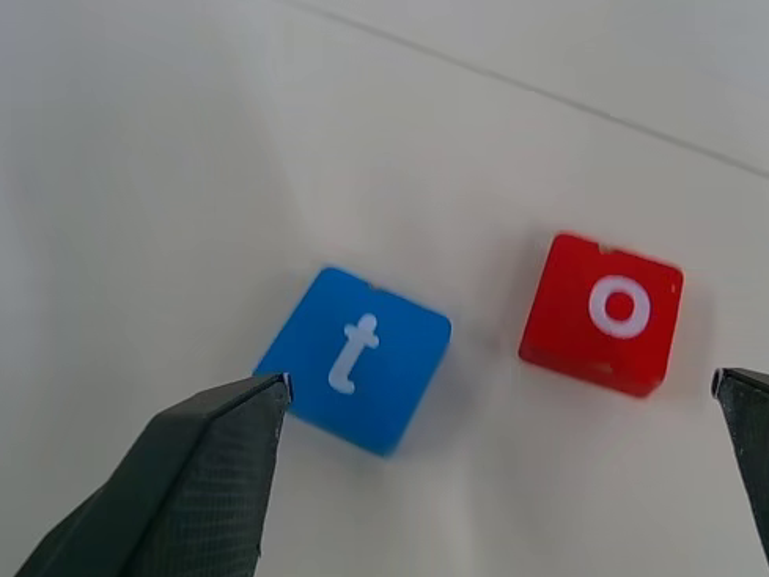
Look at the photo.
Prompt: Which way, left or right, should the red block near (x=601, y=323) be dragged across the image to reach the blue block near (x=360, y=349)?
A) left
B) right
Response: A

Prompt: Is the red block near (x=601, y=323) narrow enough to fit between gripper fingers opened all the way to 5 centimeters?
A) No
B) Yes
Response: B

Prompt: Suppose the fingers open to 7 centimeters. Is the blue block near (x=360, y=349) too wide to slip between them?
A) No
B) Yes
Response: A

